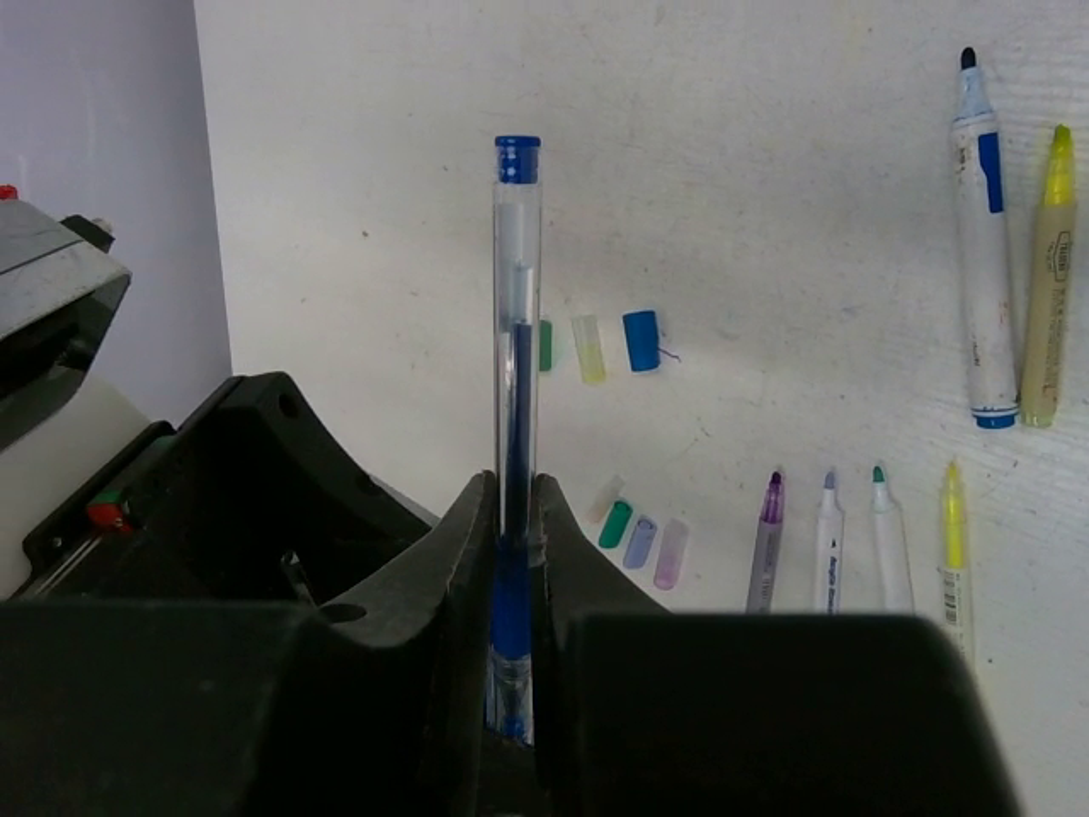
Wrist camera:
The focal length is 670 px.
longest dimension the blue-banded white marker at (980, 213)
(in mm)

My estimate is 140 mm.

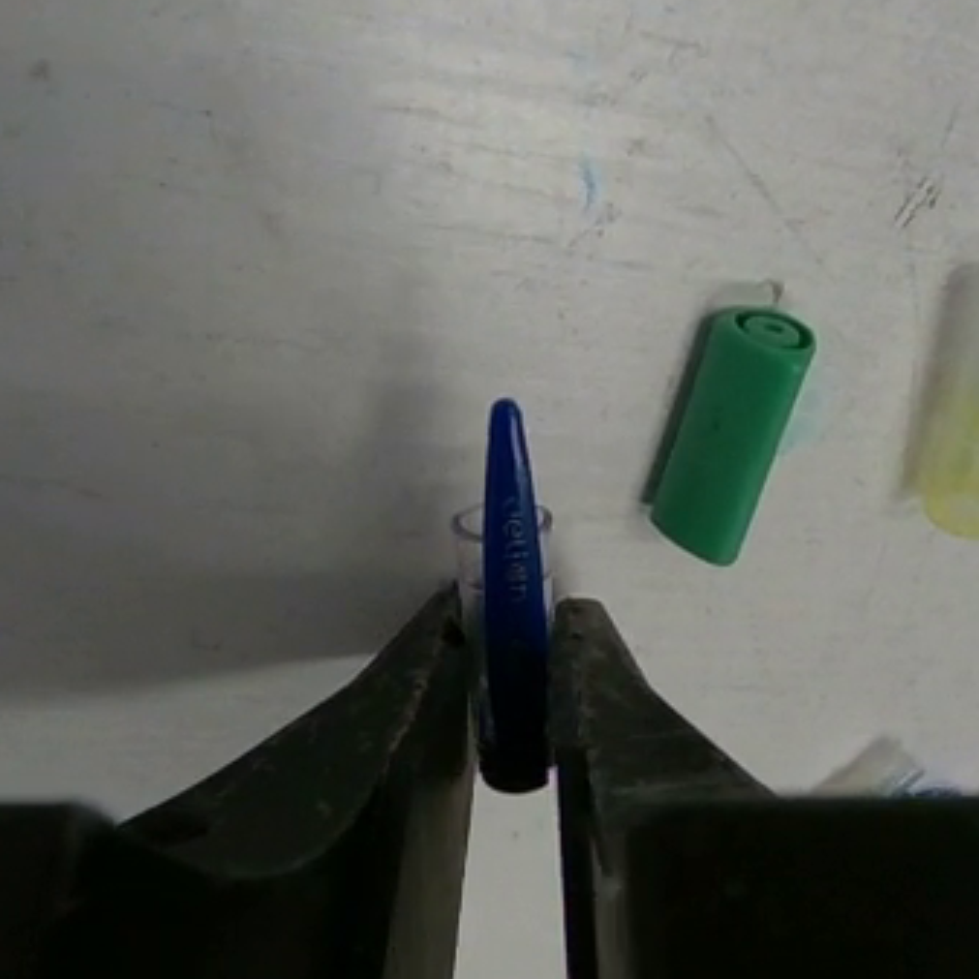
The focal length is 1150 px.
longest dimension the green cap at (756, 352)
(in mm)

My estimate is 31 mm.

